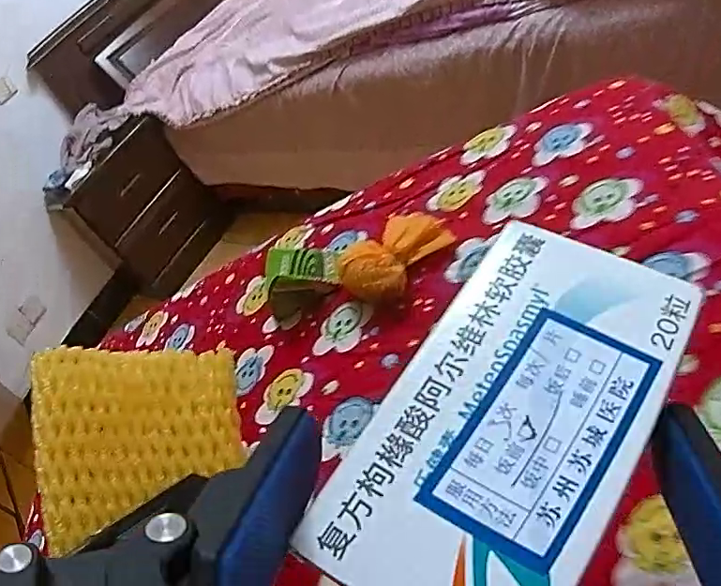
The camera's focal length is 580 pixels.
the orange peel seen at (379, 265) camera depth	318 millimetres
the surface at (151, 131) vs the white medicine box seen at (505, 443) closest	the white medicine box seen at (505, 443)
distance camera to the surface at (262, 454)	103 millimetres
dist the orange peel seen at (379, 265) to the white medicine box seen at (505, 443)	224 millimetres
